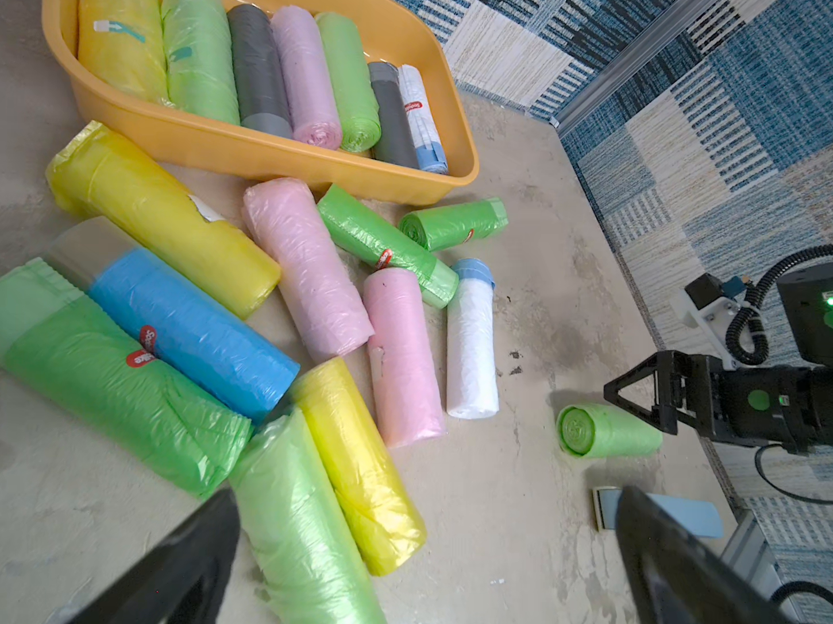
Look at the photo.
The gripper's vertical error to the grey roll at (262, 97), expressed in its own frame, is 7.4 cm up.
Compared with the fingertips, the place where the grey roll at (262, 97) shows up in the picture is higher.
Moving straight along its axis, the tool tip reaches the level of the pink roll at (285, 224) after 21.2 cm.
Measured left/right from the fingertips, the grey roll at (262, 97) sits 13.5 cm to the left.
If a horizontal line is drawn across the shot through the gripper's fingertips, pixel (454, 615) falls below it.
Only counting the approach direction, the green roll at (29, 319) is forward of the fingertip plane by 9.6 cm.
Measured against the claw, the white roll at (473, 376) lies right.
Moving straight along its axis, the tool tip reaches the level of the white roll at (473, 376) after 20.7 cm.
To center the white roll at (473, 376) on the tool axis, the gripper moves 3.8 cm to the right and 13.4 cm down.
